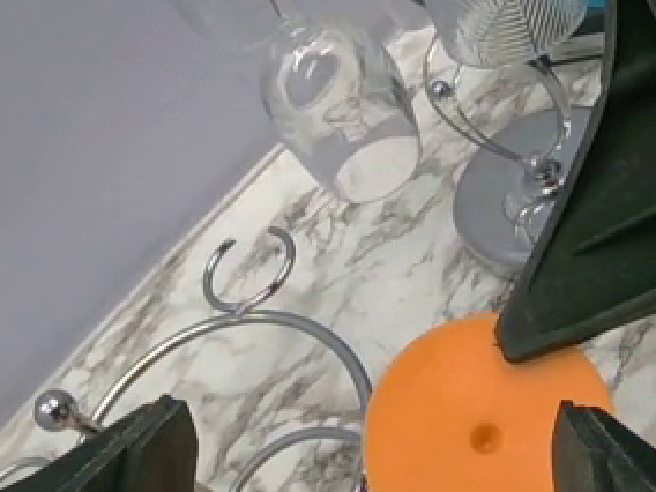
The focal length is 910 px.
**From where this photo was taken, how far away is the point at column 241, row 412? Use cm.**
68.0 centimetres, roughly.

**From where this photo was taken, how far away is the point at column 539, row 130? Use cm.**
It's roughly 66.2 centimetres from the lens.

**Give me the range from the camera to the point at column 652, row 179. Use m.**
The camera is 0.249 metres from the point at column 652, row 179.

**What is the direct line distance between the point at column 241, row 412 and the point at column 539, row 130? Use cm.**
About 30.4 centimetres apart.

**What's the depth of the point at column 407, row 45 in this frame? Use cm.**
Somewhere near 83.8 centimetres.

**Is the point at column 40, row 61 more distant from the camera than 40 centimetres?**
Yes

